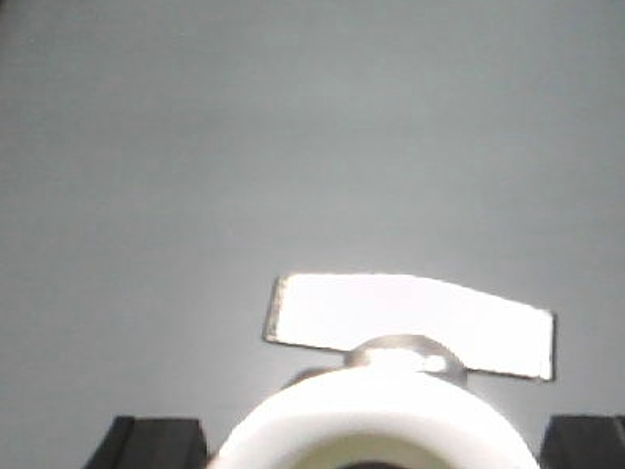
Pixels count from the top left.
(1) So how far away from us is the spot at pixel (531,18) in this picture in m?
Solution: Around 1.92 m
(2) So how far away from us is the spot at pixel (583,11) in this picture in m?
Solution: Around 1.92 m
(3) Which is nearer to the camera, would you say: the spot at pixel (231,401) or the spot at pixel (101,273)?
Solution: The spot at pixel (231,401)
